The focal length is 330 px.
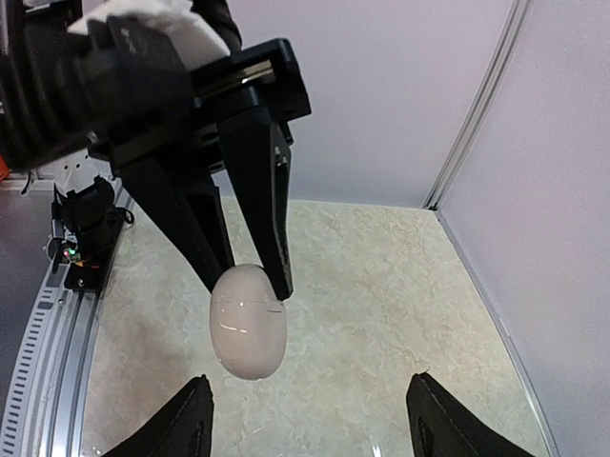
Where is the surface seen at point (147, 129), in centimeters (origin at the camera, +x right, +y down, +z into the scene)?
(-6.3, -3.9, 11.4)

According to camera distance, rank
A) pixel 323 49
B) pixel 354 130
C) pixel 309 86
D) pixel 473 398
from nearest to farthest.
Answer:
pixel 473 398
pixel 323 49
pixel 309 86
pixel 354 130

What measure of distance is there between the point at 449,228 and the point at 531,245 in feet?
0.827

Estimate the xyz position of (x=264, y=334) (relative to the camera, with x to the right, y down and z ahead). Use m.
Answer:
(-0.016, 0.041, 0.118)

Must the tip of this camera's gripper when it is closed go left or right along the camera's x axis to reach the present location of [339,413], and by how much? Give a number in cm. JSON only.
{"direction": "right", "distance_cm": 4.4}

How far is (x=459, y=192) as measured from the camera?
74.2 centimetres

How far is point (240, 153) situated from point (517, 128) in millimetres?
660

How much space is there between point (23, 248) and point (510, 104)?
1.017 metres

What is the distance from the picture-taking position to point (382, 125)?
2.195 feet

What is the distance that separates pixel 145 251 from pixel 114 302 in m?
0.113

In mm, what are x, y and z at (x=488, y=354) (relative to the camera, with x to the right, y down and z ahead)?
(332, 232, 498)

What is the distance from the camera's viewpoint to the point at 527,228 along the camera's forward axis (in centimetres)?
53.3

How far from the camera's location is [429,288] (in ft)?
1.945

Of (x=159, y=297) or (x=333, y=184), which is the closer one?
(x=159, y=297)

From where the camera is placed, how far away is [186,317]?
0.451 meters

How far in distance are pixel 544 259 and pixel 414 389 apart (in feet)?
1.863

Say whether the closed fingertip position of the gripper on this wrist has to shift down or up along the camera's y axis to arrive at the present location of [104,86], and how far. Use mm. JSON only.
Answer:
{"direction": "up", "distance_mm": 76}

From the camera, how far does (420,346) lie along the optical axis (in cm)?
49.5

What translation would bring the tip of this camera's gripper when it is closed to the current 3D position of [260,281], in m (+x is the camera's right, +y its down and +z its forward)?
(-0.019, -0.031, 0.034)

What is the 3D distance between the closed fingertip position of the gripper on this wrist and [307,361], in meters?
0.376

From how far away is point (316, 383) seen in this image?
16.55 inches

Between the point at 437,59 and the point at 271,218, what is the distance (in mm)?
627

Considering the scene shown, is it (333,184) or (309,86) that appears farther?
(333,184)

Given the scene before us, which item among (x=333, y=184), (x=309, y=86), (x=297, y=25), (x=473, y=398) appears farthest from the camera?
(x=333, y=184)

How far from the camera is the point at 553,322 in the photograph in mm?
451

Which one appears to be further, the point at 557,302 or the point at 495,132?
the point at 495,132

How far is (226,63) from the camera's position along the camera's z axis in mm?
111
